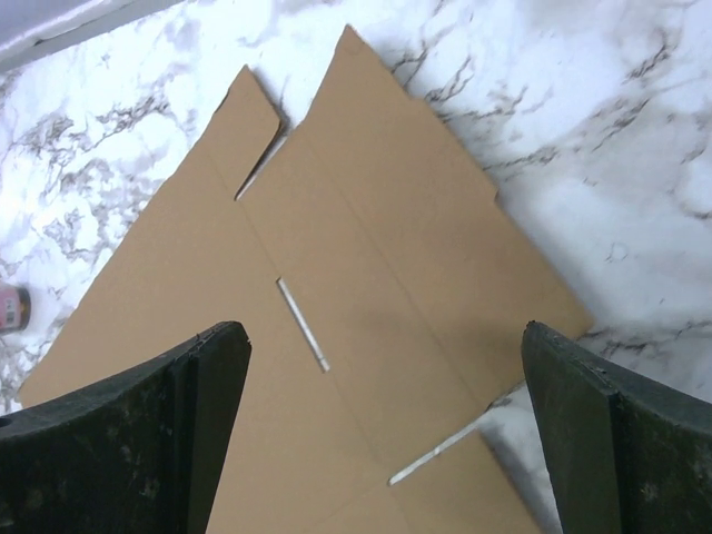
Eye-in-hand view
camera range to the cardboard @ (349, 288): 24cm.
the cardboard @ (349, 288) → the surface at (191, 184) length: 15cm.
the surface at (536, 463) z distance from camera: 18cm.
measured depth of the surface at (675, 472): 6cm.
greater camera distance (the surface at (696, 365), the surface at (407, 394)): The surface at (407, 394).
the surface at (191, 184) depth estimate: 33cm.
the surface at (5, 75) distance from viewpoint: 55cm.
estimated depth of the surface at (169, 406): 10cm.
